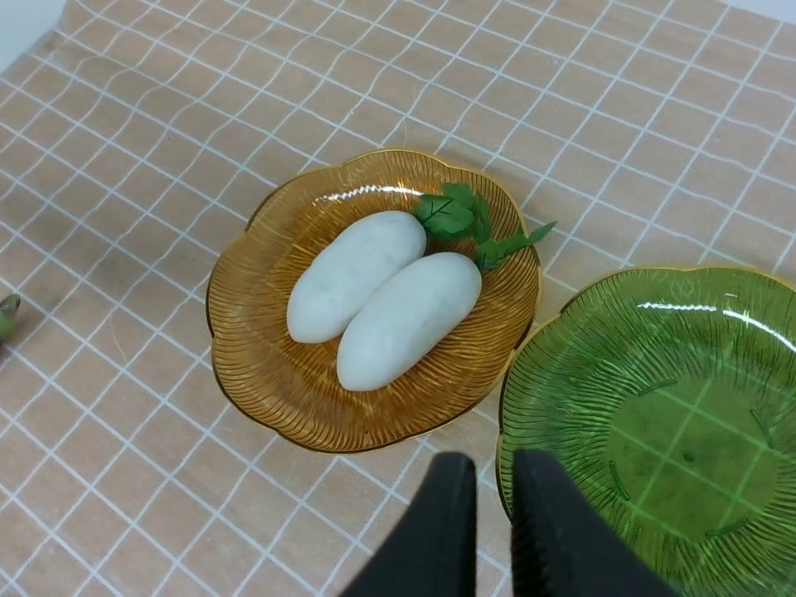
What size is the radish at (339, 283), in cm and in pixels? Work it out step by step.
Physical span ≈ 12.0 cm
Endpoints: (289, 332), (411, 215)
Span in the image = sqrt((411 - 289)^2 + (332 - 215)^2) = 169 px
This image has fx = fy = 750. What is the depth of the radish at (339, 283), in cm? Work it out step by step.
Depth = focal length * physical span / span in the image = 750 * 12.0 / 169 = 53.3 cm
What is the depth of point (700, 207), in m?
0.575
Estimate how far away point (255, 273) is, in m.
0.564
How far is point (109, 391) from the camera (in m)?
0.564
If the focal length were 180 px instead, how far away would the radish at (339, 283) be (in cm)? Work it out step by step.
Depth = focal length * physical span / span in the image = 180 * 12.0 / 169 = 12.8 cm
